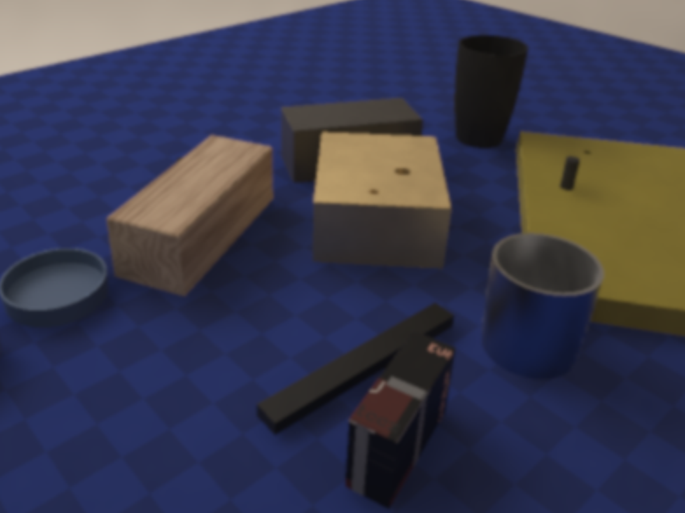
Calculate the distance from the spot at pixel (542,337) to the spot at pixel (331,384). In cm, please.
9.3 cm

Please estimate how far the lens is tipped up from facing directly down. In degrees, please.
55°

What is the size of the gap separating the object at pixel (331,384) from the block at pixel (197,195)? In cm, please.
8.8 cm

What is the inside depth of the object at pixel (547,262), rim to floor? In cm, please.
4.4 cm

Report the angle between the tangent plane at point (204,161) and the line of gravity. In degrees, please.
90°

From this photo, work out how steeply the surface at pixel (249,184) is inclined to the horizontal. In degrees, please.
89°

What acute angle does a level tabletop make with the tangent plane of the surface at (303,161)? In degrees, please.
90°

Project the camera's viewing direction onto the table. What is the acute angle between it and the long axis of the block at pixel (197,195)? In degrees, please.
18°

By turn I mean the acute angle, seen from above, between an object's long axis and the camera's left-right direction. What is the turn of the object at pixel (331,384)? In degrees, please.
41°

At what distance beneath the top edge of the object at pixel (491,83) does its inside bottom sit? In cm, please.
6.7 cm

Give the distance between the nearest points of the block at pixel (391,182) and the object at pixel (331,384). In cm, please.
3.9 cm

